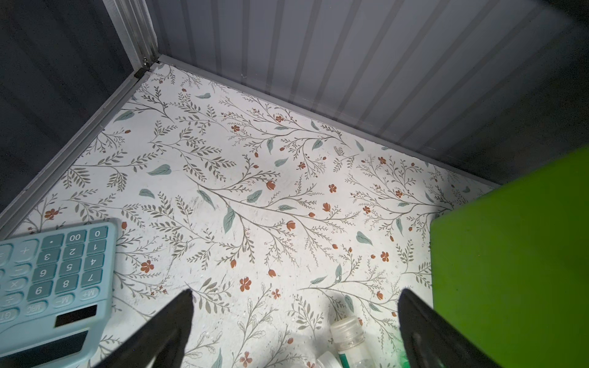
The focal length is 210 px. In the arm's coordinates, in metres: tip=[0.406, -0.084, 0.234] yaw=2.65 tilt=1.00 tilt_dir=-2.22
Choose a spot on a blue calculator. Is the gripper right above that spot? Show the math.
Blue calculator: at (54, 280)
Going straight down, the gripper lands at: (254, 308)
Offset right in the picture: about -0.221 m
Offset up in the picture: about 0.027 m
Picture right, in the arm's axes = (cos(yaw), sin(yaw)) = (cos(2.65), sin(2.65)) = (-0.882, 0.472)
Picture up, in the arm's axes = (-sin(yaw), cos(yaw)) = (-0.472, -0.882)
Move = offset right * picture right + offset up * picture up = -0.221 * (-0.882, 0.472) + 0.027 * (-0.472, -0.882) = (0.182, -0.128) m
New position = tip + move = (0.406, -0.084) + (0.182, -0.128) = (0.588, -0.212) m
Distance to move = sqrt(0.182^2 + (-0.128)^2) = 0.223 m
Lined up (within 0.02 m)? 0.223 >= 0.02, so no
